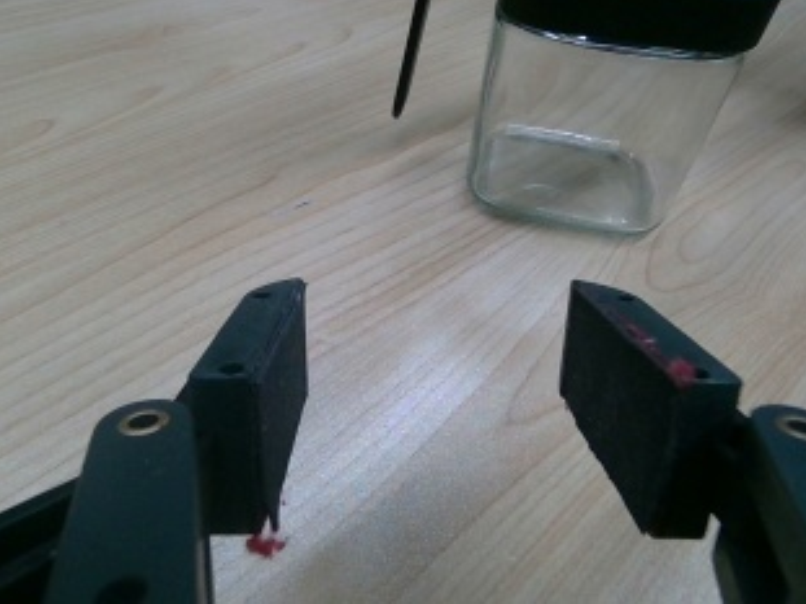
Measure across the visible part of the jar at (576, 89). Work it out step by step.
Real size ≈ 7.0 cm
Opposite edges: (482, 75), (715, 111)
Size in the image = √((715 − 482)² + (111 − 75)²) = 236 px
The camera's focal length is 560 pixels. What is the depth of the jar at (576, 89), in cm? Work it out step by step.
Depth = focal length × real size ÷ size in the image = 560 × 7.0 ÷ 236 = 16.6 cm
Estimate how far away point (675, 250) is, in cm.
19.7
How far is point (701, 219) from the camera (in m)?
0.21
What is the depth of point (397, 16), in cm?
34.0
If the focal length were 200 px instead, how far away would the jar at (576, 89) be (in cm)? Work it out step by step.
Depth = focal length × real size ÷ size in the image = 200 × 7.0 ÷ 236 = 5.9 cm
